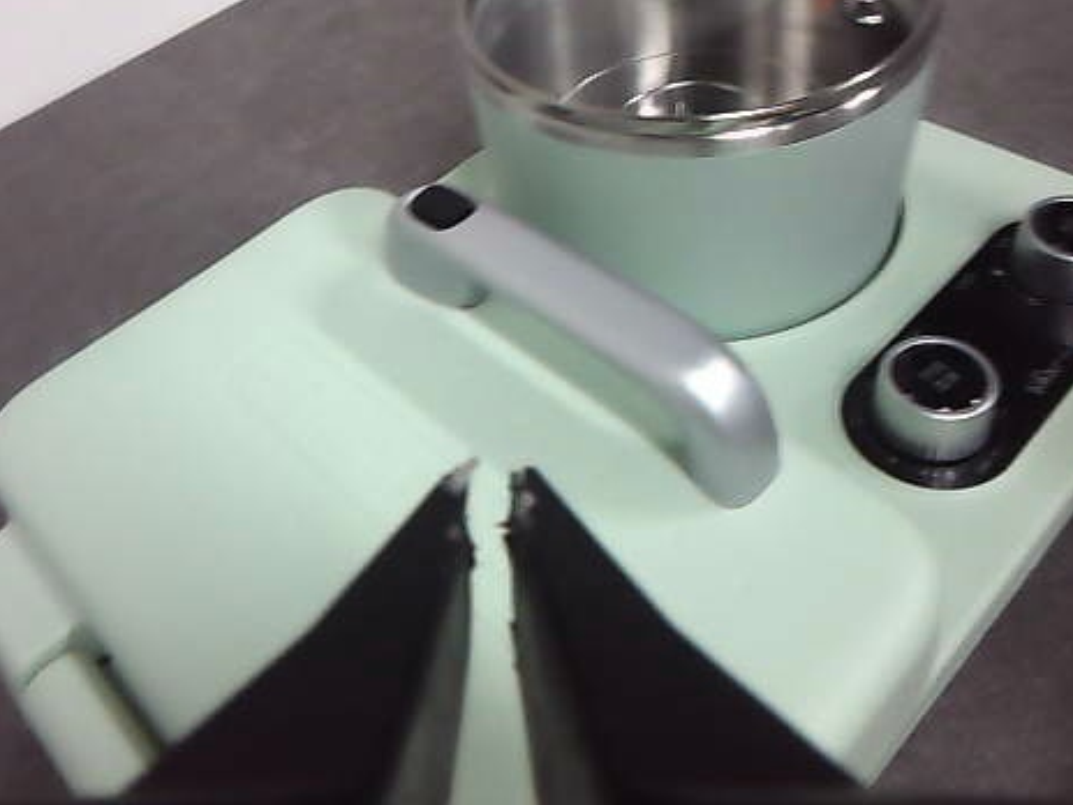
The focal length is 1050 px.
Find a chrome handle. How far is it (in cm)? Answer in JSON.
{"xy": [590, 334], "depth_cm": 27.8}
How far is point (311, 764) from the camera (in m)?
0.070
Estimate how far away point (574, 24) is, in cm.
41.1
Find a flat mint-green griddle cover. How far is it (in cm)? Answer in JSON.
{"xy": [315, 463], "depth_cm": 30.9}
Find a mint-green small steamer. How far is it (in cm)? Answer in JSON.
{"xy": [706, 183], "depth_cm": 31.3}
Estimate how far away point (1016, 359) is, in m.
0.331
